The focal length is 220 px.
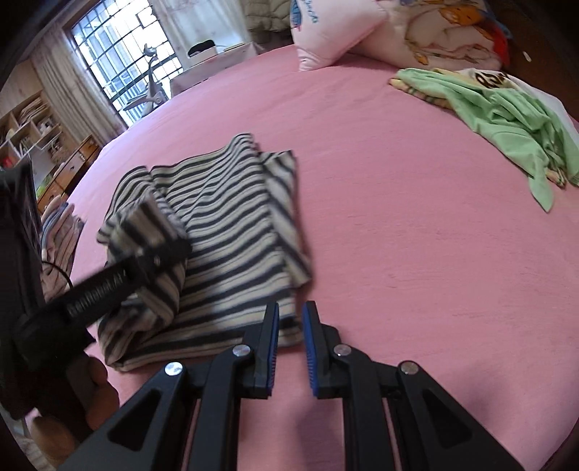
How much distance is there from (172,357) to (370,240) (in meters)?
0.19

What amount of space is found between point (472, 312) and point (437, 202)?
0.11 metres

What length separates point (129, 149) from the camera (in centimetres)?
60.7

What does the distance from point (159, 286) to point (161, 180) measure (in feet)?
0.80

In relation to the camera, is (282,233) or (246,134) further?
(246,134)

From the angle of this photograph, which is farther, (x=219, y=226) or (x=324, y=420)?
(x=219, y=226)

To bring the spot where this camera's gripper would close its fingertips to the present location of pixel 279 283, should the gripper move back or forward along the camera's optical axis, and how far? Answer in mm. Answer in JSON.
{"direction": "forward", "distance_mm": 25}

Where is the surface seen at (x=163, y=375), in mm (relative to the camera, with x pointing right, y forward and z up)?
(-43, 57, -42)

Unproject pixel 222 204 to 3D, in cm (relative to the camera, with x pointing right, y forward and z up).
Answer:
(-7.7, 23.9, 5.1)

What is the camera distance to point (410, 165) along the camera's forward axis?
21.1 cm

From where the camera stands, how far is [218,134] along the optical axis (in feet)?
1.24

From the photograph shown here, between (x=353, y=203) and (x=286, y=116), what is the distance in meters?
0.25

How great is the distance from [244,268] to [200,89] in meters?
1.08

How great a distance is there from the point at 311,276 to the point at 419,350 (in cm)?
9.8

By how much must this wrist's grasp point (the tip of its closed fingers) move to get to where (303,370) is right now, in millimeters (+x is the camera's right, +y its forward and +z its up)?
(7, 4, -44)

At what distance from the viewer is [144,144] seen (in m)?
0.55

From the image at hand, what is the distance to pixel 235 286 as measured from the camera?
17.1cm

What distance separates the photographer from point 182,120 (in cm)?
54.4

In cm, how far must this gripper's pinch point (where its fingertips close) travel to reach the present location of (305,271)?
4.4

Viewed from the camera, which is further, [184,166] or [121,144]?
[121,144]

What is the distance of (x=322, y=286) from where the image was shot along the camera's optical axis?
0.17 metres

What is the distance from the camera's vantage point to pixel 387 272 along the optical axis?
6.11 inches

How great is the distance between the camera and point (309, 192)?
224mm

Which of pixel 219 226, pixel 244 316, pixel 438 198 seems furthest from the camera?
pixel 219 226

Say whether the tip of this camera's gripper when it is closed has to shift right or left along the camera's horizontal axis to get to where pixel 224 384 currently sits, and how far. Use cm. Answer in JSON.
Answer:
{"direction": "left", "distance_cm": 2.2}

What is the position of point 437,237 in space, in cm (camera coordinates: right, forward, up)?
(12.3, 15.7, 1.0)

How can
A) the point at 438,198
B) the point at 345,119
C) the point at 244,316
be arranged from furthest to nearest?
the point at 345,119 → the point at 438,198 → the point at 244,316
